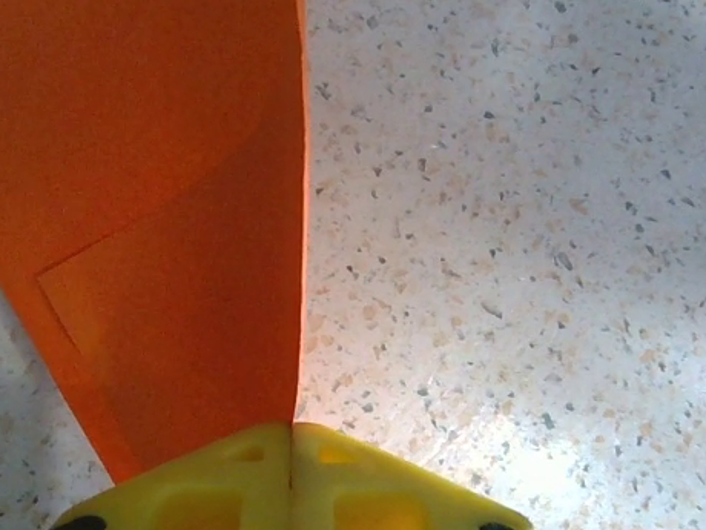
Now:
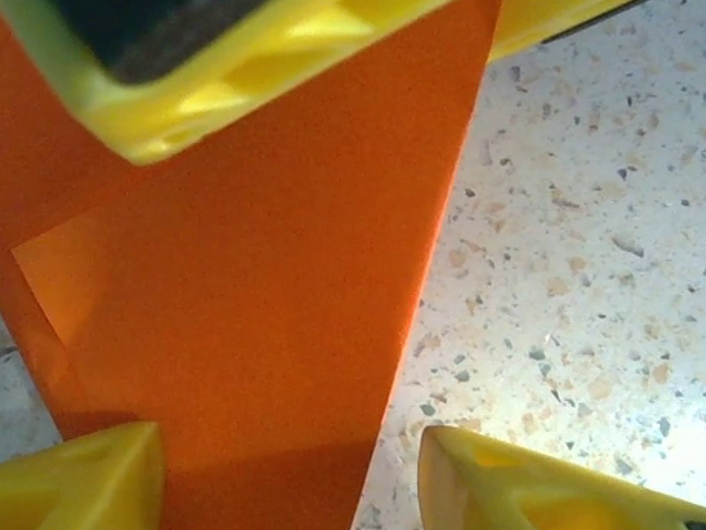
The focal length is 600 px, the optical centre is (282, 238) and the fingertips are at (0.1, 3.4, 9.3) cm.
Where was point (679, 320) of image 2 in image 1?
[521, 367]
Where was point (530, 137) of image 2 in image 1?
[429, 218]
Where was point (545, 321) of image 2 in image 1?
[430, 366]
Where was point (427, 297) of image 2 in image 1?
[344, 343]
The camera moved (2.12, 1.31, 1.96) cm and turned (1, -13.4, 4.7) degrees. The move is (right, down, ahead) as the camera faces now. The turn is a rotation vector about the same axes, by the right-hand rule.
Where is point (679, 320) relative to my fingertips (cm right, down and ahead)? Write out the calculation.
Match in image 1: (521, 367)
Lens distortion: small
Without the rotation = (521, 367) rotated by (-1, 13.4, -4.7) degrees = (718, 367)
Shift in y = 367 - 320 = 47 px
Pixels from centre = 367 - 238 = 129 px
Depth = (focal length * move down - pixels from centre * move ahead) / shift = (600 * 1.31 - 129 * 1.96) / 47 = (786 - 252.84) / 47 = 533.16 / 47 = 11.3 cm
Right of the camera = (x - centre x) * depth / focal length = (679 - 282) * 11.3 / 600 = 7.5 cm
Down from the camera = (y - centre y) * depth / focal length = (320 - 238) * 11.3 / 600 = 1.5 cm
Offset = (right, down, depth) - fingertips = (7.5, 1.5, 11.3) - (0.1, 3.4, 9.3) = (7.4, -1.9, 2.0) cm
Between the fingers? no
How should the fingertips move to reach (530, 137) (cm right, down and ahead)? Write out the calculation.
Match in image 1: (429, 218)
Lens distortion: small
Without the rotation = (429, 218) rotated by (-1, 13.4, -4.7) degrees = (588, 208)
Shift in y = 208 - 137 = 71 px
Pixels from centre = 208 - 238 = -30 px
Depth = (focal length * move down - pixels from centre * move ahead) / shift = (600 * 1.31 - (-30) * 1.96) / 71 = (786 - (-58.8)) / 71 = 844.8 / 71 = 11.9 cm
Right of the camera = (x - centre x) * depth / focal length = (530 - 282) * 11.9 / 600 = 4.9 cm
Down from the camera = (y - centre y) * depth / focal length = (137 - 238) * 11.9 / 600 = -2.0 cm
Offset = (right, down, depth) - fingertips = (4.9, -2.0, 11.9) - (0.1, 3.4, 9.3) = (4.8, -5.4, 2.6) cm
Between the fingers? no
